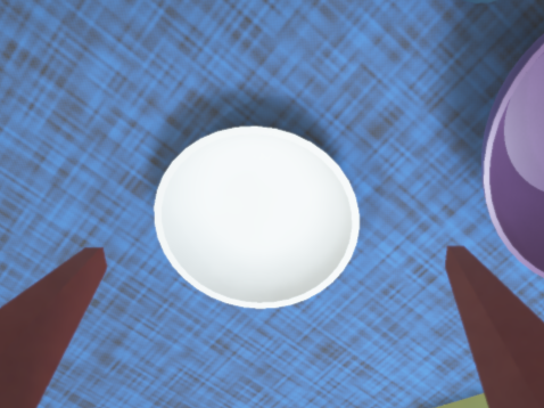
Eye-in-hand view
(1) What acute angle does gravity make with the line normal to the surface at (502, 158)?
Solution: Around 58 degrees.
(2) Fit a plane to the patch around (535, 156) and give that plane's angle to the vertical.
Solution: Around 90 degrees.
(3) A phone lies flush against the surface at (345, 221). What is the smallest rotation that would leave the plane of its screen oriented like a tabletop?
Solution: Around 62 degrees.
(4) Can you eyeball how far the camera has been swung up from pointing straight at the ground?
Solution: Around 26 degrees.
